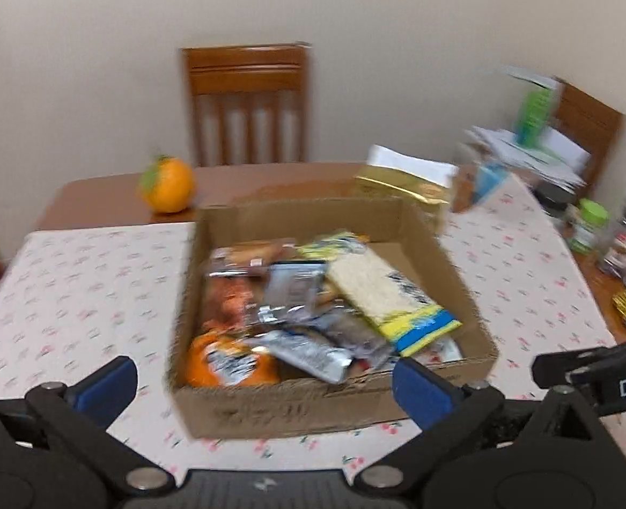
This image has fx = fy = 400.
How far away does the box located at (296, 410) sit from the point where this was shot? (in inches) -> 11.0 inches or so.
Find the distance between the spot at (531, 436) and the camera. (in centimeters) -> Looks like 7.0 centimeters.
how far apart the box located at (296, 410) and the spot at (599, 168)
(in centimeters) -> Estimated: 142.1 centimeters.
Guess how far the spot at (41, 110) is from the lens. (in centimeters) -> Estimated at 110.6 centimeters.
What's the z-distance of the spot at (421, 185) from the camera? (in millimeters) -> It's about 545 millimeters away.
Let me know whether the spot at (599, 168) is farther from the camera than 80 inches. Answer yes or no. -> No
